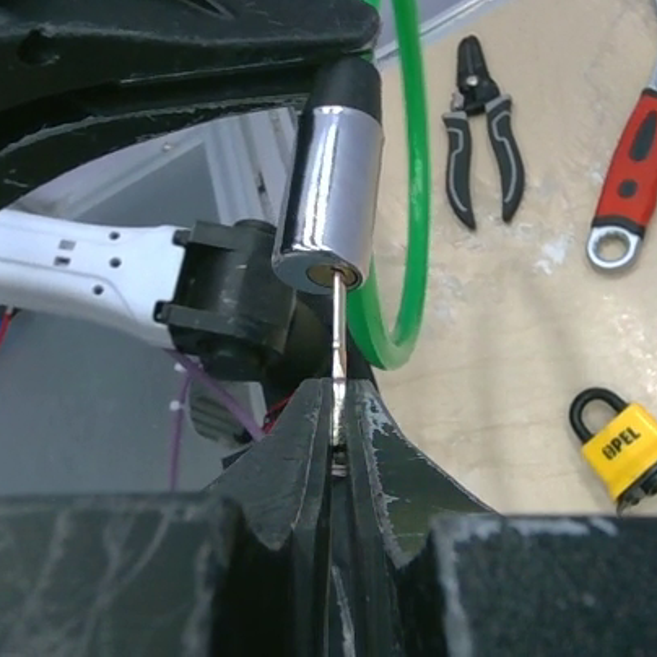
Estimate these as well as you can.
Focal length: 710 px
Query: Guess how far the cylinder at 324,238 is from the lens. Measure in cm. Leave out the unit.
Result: 15.1
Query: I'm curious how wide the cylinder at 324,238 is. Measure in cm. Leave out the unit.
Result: 2.0
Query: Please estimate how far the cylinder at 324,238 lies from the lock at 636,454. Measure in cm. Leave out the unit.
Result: 29.7
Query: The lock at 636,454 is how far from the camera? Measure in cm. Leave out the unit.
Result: 37.9
